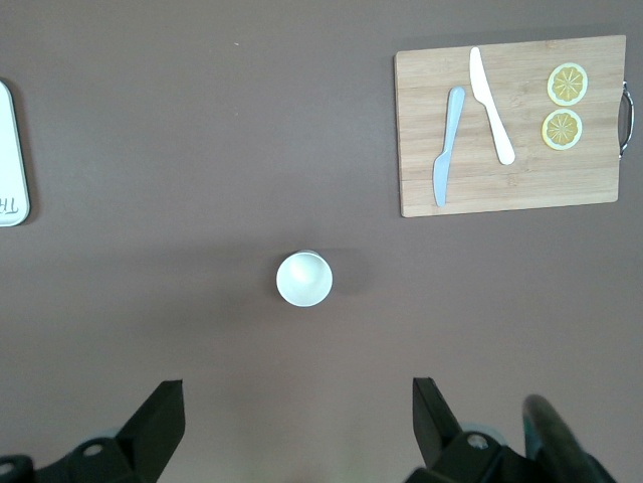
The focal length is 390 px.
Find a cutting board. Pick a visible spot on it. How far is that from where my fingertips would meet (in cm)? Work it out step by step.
Where the fingertips would meet: pixel (298, 384), depth ≈ 16.4 cm
Cutting board: pixel (507, 127), depth ≈ 56.9 cm
Forward = object depth - fingertip depth = 56.9 - 16.4 = 40.5 cm
Right of the fingertips ≈ 28.2 cm
Down from the fingertips ≈ -23.0 cm
Total distance = sqrt(forward^2 + right^2 + down^2) = sqrt(40.5^2 + 28.2^2 + (-23.0)^2) = 54.4 cm
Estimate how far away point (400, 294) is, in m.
0.619
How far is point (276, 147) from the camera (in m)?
0.584
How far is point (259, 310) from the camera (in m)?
0.622
